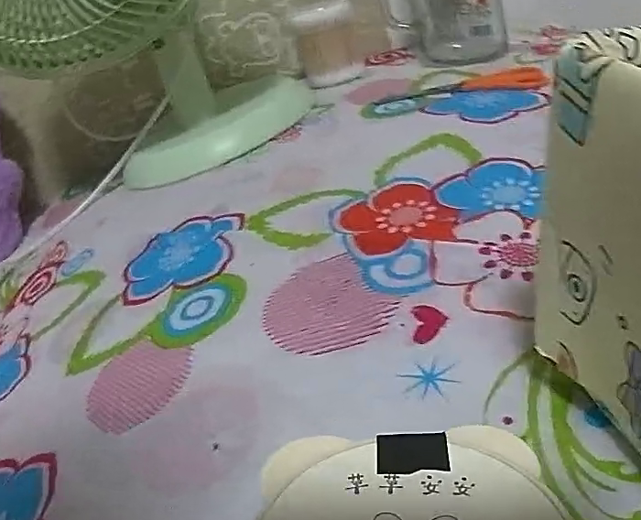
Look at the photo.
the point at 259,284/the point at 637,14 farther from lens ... point at 637,14
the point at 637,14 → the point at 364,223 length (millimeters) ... 581
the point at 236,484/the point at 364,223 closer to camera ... point at 236,484
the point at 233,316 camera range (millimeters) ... 236
